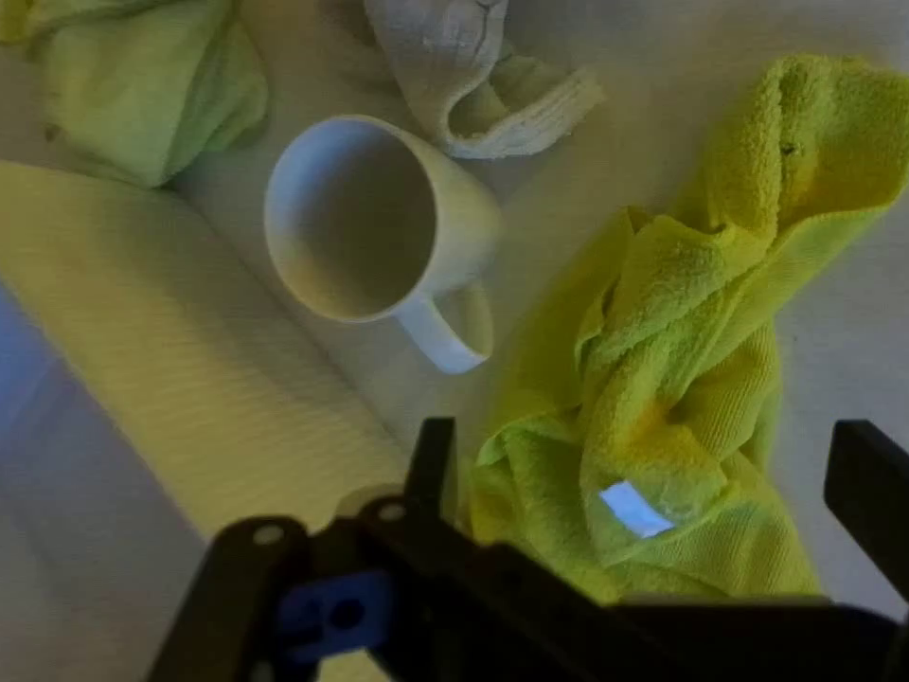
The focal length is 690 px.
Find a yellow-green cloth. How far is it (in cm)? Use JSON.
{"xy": [154, 79], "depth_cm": 36.3}
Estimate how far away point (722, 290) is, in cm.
28.7
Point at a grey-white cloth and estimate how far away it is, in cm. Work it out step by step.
Pixel: (499, 102)
Edges: (396, 79), (595, 79)
Span in pixels = 595 - 396 = 199 px
Actual span ~ 9.3 cm
Distance from the camera = focal length * actual span / span in pixels = 690 * 9.3 / 199 = 32.2 cm
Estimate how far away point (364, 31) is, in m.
0.347
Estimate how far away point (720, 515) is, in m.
0.323
